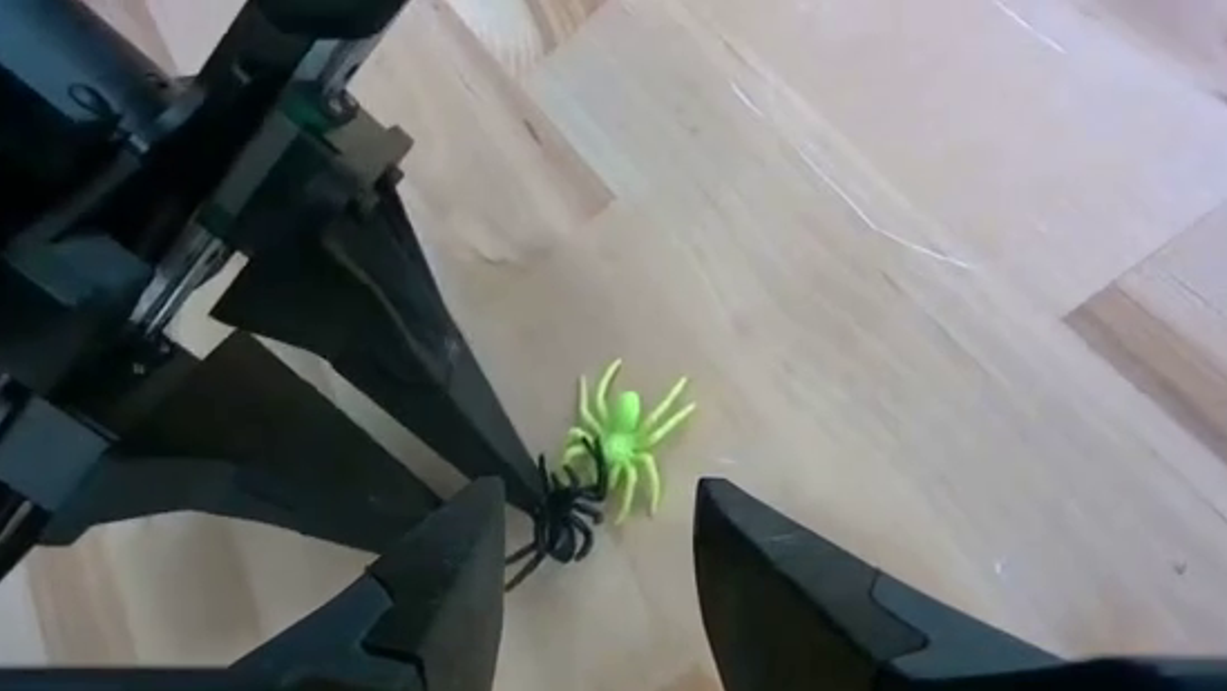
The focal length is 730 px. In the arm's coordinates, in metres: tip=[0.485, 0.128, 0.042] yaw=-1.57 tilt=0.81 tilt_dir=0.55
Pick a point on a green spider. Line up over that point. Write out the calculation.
Green spider: pixel (626, 434)
Going straight down, the gripper lands at: (696, 544)
Gap right in the image ~ -0.013 m
Gap up in the image ~ 0.023 m
Image right, in the arm's axes = (cos(yaw), sin(yaw)) = (cos(-1.57), sin(-1.57)) = (0.001, -1.000)
Image up, in the arm's axes = (-sin(yaw), cos(yaw)) = (1.000, 0.001)
Move = gap right * image right + gap up * image up = -0.013 * (0.001, -1.000) + 0.023 * (1.000, 0.001) = (0.023, 0.013) m
Target = tip + move = (0.485, 0.128) + (0.023, 0.013) = (0.508, 0.141) m
Length of the move = sqrt(0.023**2 + 0.013**2) = 0.026 m
Lined up before the move (within 0.02 m)? 0.026 >= 0.02, so no
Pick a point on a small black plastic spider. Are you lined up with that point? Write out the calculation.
Small black plastic spider: pixel (566, 510)
Going straight down, the gripper lands at: (696, 544)
Gap right in the image ~ -0.025 m
Gap up in the image ~ 0.007 m
Image right, in the arm's axes = (cos(yaw), sin(yaw)) = (cos(-1.57), sin(-1.57)) = (0.001, -1.000)
Image up, in the arm's axes = (-sin(yaw), cos(yaw)) = (1.000, 0.001)
Move = gap right * image right + gap up * image up = -0.025 * (0.001, -1.000) + 0.007 * (1.000, 0.001) = (0.007, 0.025) m
Target = tip + move = (0.485, 0.128) + (0.007, 0.025) = (0.492, 0.153) m
Length of the move = sqrt(0.007**2 + 0.025**2) = 0.026 m
Lined up (within 0.02 m)? 0.026 >= 0.02, so no
